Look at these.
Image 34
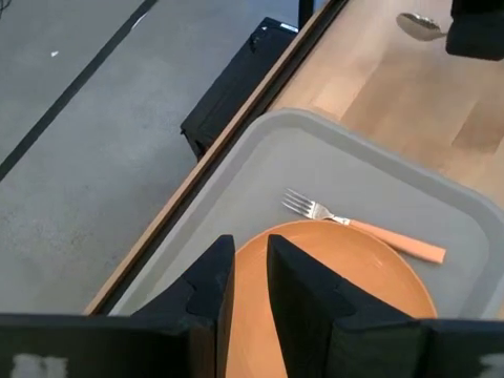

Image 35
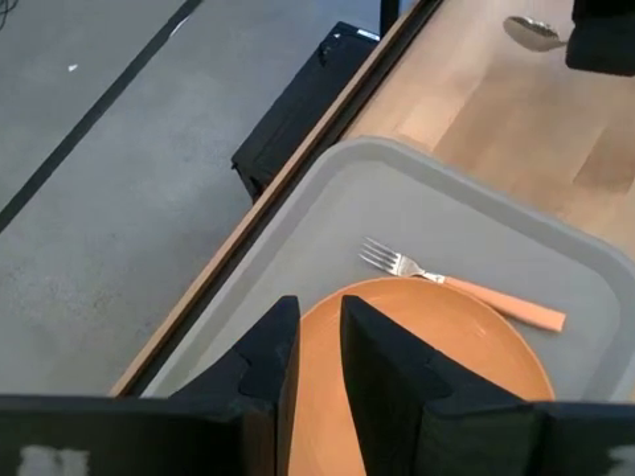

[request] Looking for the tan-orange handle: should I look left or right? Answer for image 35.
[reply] Right
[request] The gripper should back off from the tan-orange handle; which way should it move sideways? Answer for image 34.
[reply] Left
